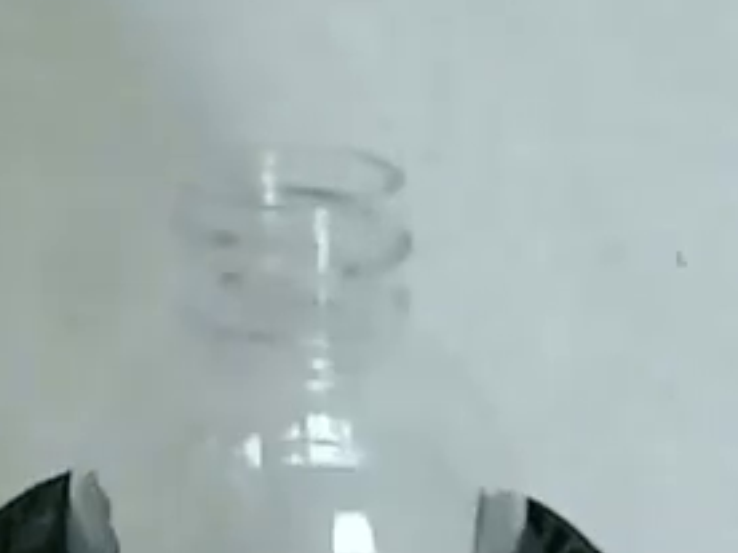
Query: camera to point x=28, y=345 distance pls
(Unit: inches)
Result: ~5.9 in
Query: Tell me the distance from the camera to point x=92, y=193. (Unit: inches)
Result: ~5.7 in
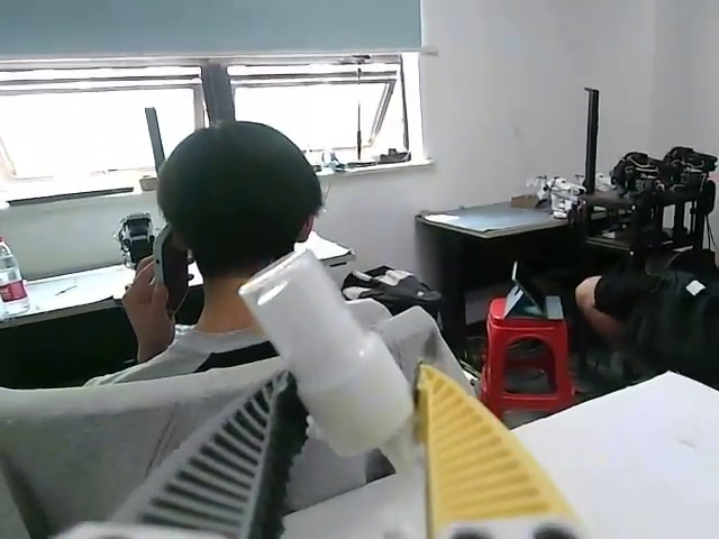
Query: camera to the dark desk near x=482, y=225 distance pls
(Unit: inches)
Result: ~81.9 in
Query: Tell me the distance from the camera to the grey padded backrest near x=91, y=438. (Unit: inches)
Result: ~19.6 in
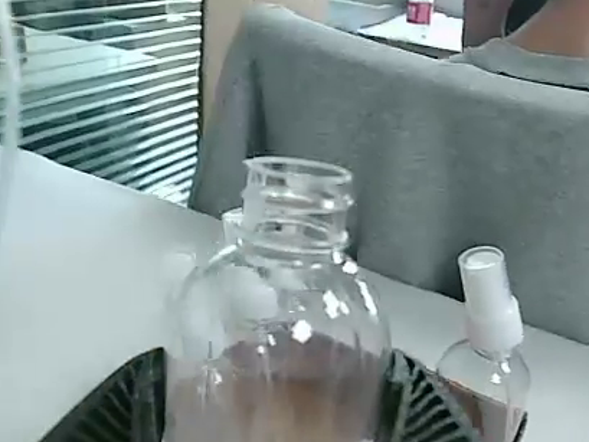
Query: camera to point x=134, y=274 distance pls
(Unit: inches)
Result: ~21.1 in
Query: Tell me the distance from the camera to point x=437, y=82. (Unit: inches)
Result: ~18.7 in
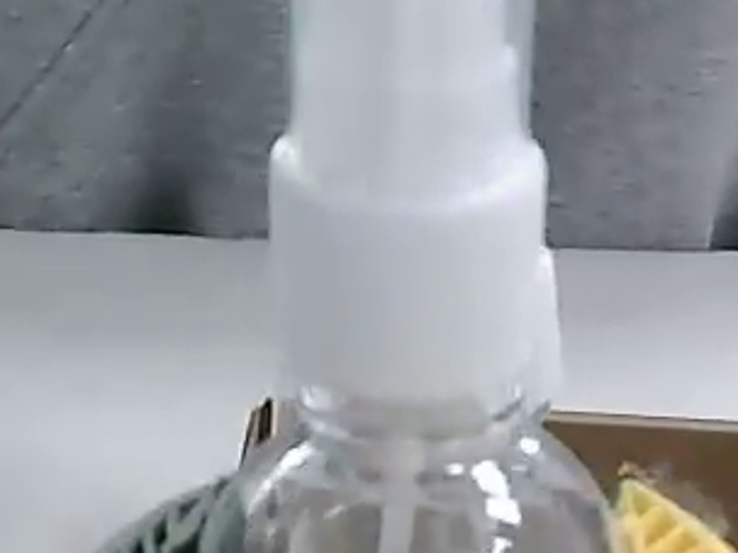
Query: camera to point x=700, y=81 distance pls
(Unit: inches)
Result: ~15.0 in
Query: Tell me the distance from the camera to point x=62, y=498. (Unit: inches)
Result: ~10.8 in
